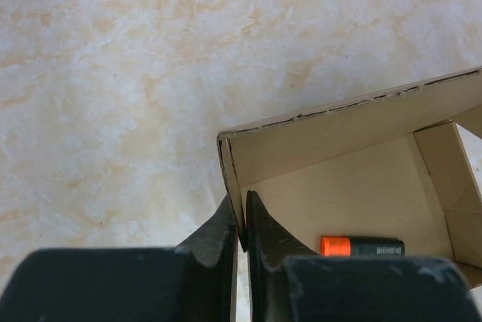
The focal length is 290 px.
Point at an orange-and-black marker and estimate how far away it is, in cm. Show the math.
Location: (337, 246)
Edges: (321, 246), (404, 246)
Apparent span = 404 - 321 = 83 px
Real span: about 10.8 cm
Depth = focal length * real span / apparent span = 290 * 10.8 / 83 = 37.7 cm
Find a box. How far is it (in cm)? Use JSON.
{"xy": [353, 164], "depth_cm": 37.9}
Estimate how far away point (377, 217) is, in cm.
37.6
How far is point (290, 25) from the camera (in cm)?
39.2
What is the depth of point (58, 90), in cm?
36.8
